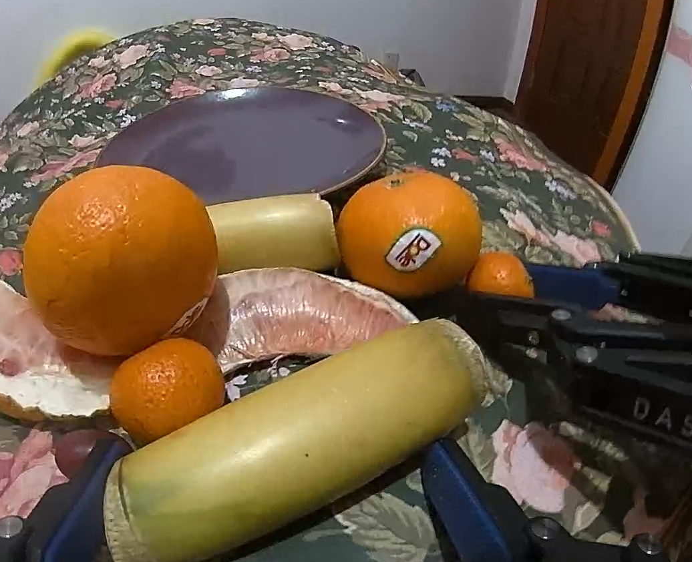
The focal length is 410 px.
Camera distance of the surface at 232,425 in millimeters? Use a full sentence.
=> Looking through the camera, the surface at 232,425 is about 95 mm away.
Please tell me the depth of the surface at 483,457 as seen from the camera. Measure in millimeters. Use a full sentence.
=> In this image, the depth of the surface at 483,457 is roughly 121 mm.
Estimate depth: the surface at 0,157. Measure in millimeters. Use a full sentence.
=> The picture puts the surface at 0,157 at a depth of 346 mm.
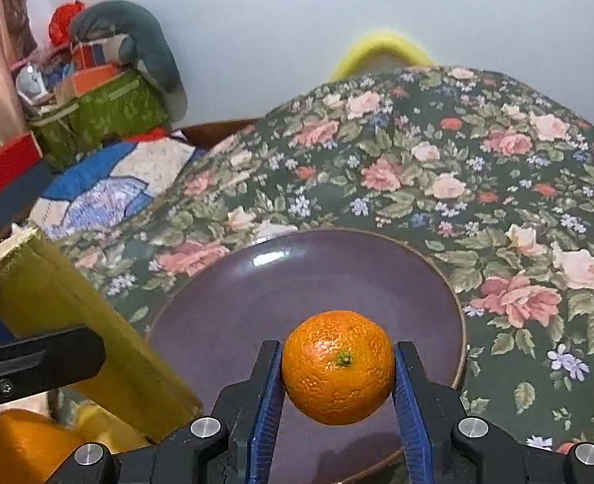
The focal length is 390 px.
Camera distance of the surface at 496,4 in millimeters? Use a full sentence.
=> Looking through the camera, the surface at 496,4 is about 1001 mm away.
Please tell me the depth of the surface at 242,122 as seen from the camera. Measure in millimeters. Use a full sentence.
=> In this image, the depth of the surface at 242,122 is roughly 927 mm.
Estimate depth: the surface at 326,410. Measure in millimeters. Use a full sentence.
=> The picture puts the surface at 326,410 at a depth of 99 mm.
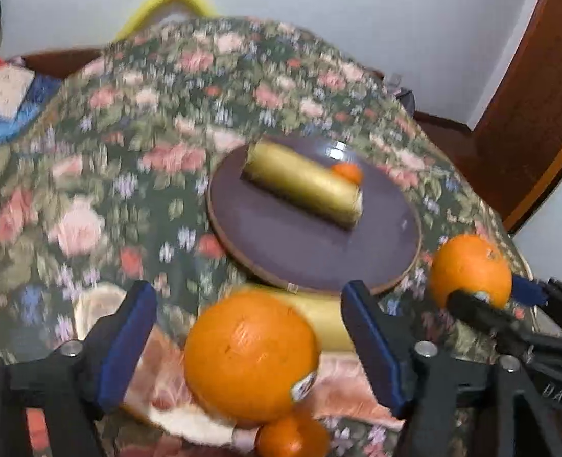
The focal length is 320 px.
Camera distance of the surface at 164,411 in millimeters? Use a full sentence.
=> Looking through the camera, the surface at 164,411 is about 132 mm away.
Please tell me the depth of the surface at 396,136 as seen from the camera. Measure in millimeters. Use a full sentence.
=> In this image, the depth of the surface at 396,136 is roughly 454 mm.
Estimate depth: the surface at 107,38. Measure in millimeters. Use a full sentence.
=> The picture puts the surface at 107,38 at a depth of 1067 mm.
